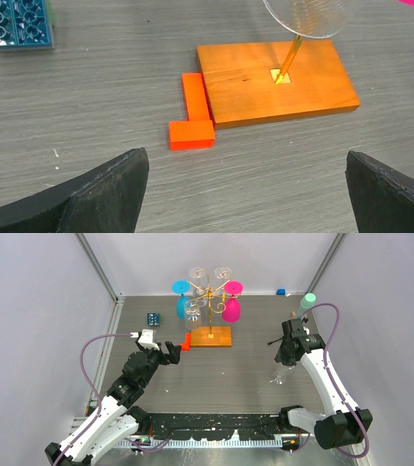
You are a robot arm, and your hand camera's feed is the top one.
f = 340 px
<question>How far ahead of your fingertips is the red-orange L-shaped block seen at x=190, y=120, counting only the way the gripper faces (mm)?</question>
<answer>~169 mm.</answer>
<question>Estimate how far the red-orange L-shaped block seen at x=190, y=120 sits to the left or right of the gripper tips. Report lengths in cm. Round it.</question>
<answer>Left by 7 cm.</answer>
